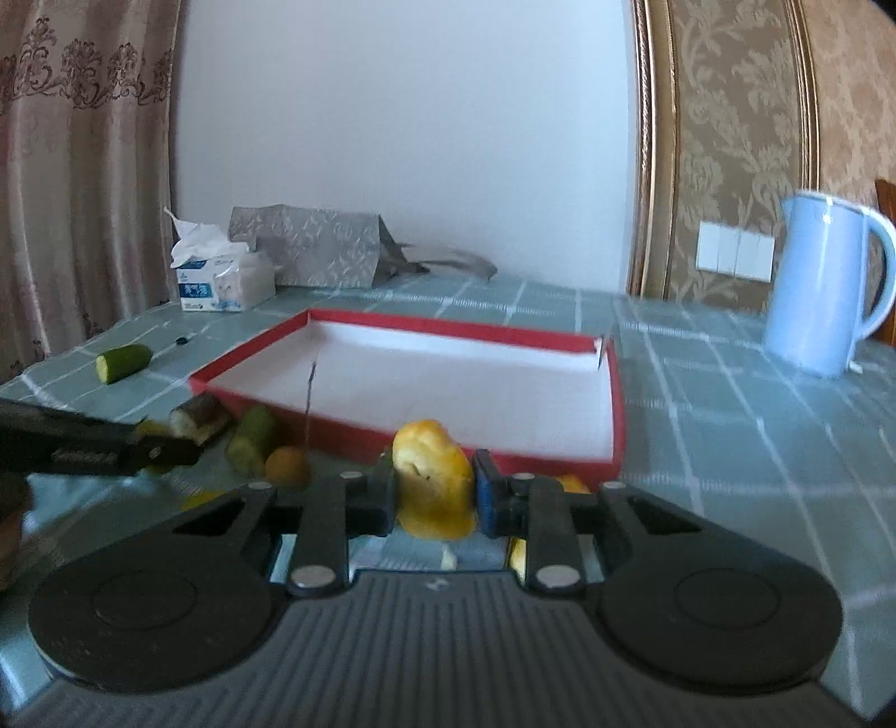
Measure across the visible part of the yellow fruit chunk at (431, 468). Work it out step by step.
Actual span ≈ 3.8 cm
Edges: (427, 419), (439, 541)
Apparent span = √((439 - 427)² + (541 - 419)²) = 123 px
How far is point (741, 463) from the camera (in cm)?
24.1
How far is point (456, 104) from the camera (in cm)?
75.2
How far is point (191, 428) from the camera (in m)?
0.248
